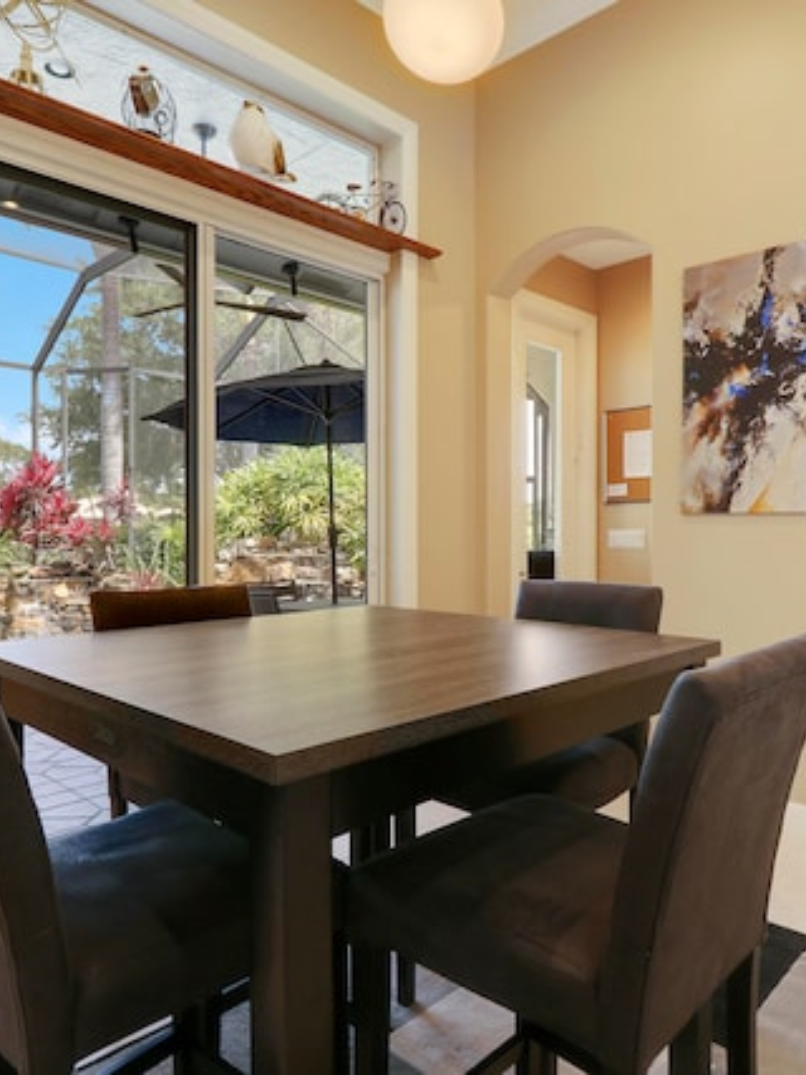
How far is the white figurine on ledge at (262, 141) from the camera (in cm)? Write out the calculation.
Endpoints: (244, 100), (285, 183)
Actual size ≈ 37.5 cm
Size in pixels = √((285 − 244)² + (183 − 100)²) = 93 px
Focal length ≈ 760 px
Distance = focal length × actual size / size in pixels = 760 × 37.5 / 93 = 306.5 cm
